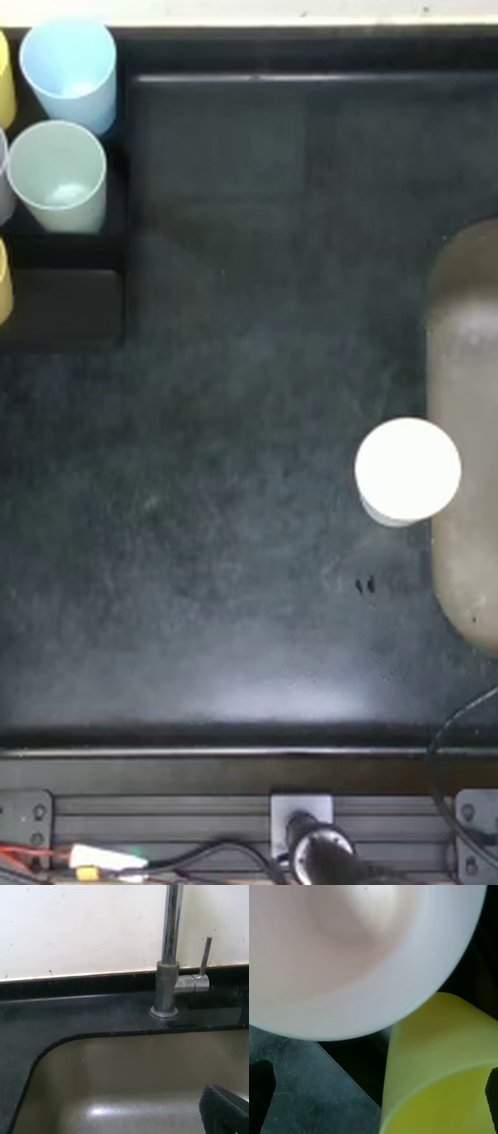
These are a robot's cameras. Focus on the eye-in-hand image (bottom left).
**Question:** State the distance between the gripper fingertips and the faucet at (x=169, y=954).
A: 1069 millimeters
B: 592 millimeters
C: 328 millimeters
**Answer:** C

